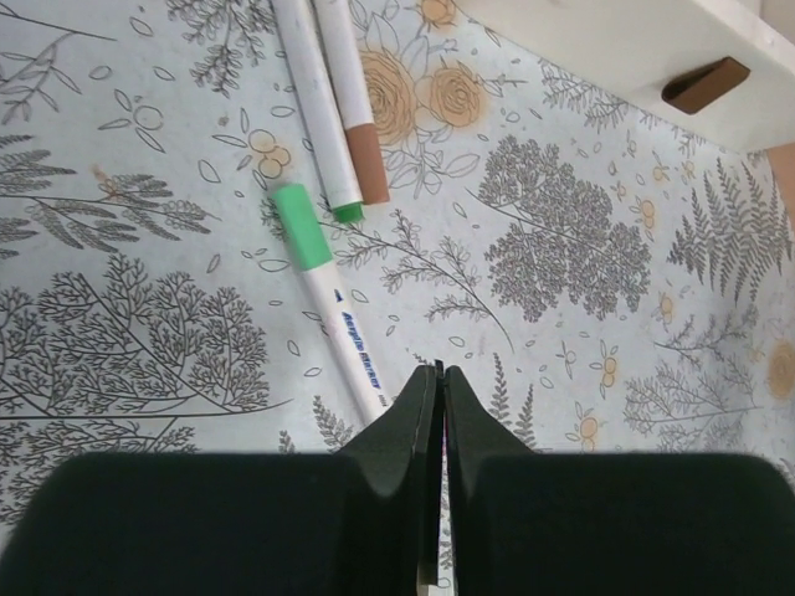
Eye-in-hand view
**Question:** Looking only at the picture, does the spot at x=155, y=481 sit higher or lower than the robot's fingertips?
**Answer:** The spot at x=155, y=481 is lower in the picture.

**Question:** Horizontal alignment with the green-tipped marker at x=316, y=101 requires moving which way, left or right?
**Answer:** Should be left.

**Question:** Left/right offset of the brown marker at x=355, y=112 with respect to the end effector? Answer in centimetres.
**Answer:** Looks like 3.3 cm to the left.

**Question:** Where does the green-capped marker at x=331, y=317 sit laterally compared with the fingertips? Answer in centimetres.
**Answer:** Maybe 4.3 cm to the left.

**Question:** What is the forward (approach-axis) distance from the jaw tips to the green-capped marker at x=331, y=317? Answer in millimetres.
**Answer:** Looks like 47 mm.

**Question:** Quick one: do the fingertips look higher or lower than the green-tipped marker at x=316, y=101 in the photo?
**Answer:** The fingertips are lower in the photo.

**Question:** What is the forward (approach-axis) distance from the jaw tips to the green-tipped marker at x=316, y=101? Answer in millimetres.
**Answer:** About 101 mm, forward only.

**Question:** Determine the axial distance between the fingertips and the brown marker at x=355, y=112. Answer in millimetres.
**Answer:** Approx. 104 mm.

